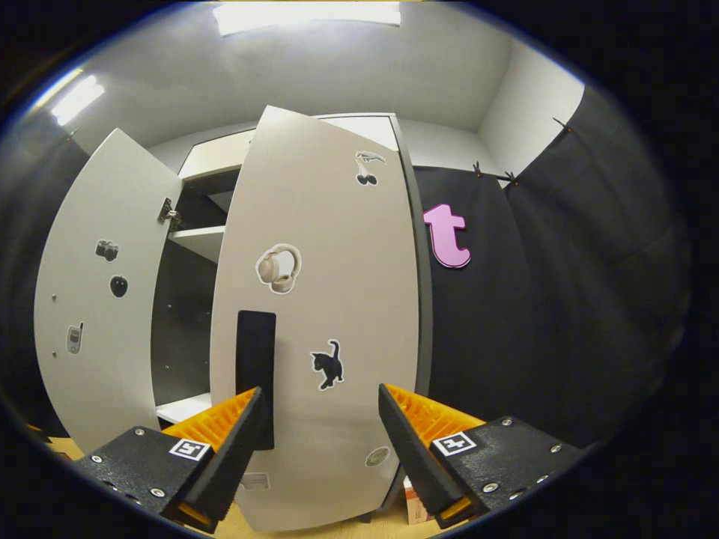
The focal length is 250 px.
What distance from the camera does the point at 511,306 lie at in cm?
75.1

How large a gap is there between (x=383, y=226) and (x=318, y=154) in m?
0.148

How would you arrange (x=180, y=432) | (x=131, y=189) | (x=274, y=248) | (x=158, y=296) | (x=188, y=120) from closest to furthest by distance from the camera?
(x=180, y=432) < (x=274, y=248) < (x=131, y=189) < (x=158, y=296) < (x=188, y=120)

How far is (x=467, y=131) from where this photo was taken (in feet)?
5.610

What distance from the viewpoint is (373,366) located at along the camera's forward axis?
0.862 feet

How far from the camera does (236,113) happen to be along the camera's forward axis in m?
1.427

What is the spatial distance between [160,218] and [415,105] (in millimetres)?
2066

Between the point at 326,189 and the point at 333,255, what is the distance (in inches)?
4.00

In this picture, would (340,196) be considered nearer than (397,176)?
Yes

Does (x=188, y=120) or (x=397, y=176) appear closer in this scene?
(x=397, y=176)

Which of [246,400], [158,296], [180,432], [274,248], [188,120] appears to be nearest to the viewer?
[180,432]

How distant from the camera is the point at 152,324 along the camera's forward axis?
0.341 meters

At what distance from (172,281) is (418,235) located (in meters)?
0.522

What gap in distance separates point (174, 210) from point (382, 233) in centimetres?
45.9

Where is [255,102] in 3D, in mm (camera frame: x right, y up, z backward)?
(-748, 1574, -1350)

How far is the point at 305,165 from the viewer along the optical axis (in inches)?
11.06

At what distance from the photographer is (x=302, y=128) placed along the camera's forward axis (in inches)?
11.66

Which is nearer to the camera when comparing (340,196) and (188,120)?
(340,196)

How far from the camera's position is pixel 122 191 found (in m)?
0.243

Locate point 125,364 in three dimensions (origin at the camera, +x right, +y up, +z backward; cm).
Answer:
(-41.4, -20.1, -23.9)

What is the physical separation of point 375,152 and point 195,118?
2.168m

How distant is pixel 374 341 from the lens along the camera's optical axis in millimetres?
272

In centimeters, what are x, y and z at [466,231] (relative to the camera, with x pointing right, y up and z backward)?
(42.3, 16.6, -86.2)
